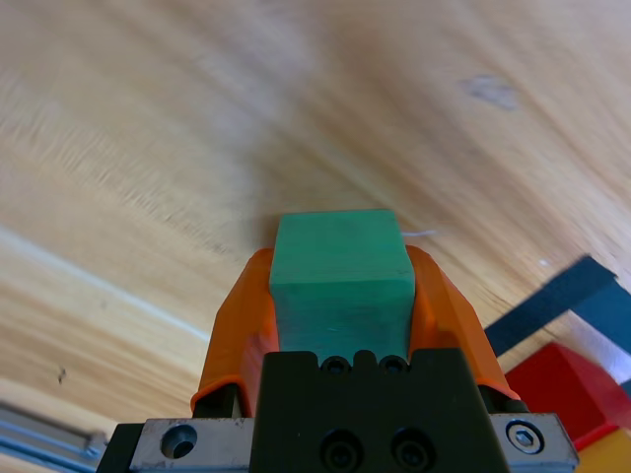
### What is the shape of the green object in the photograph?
A cube

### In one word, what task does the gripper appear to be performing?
Grasping

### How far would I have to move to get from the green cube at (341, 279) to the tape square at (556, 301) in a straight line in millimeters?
107 millimeters

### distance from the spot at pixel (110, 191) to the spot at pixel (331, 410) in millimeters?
113 millimeters

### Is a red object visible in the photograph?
Yes, a red object is visible.

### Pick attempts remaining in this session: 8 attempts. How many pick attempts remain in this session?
8 attempts

